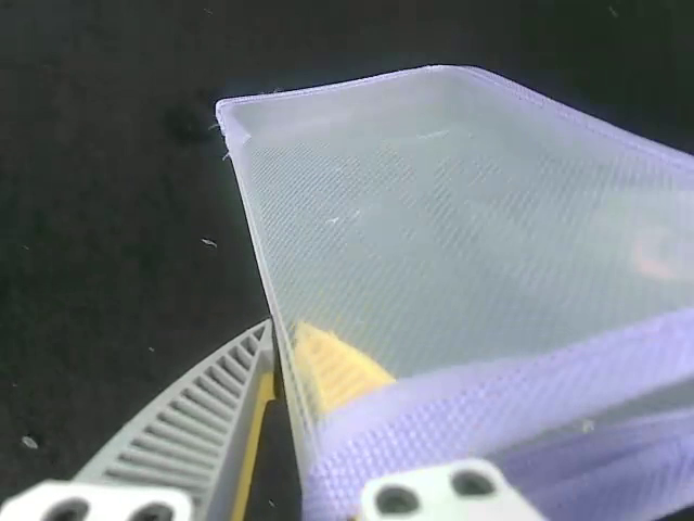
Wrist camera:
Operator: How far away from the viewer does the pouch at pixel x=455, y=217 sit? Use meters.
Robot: 0.239 m
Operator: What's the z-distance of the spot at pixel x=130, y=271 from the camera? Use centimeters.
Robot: 24.4 cm
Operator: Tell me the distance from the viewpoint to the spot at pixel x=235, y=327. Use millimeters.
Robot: 251 mm
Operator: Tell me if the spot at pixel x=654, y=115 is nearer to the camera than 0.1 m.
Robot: No
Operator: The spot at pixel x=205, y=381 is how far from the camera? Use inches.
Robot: 4.3 in
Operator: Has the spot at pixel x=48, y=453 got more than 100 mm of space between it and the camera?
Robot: Yes
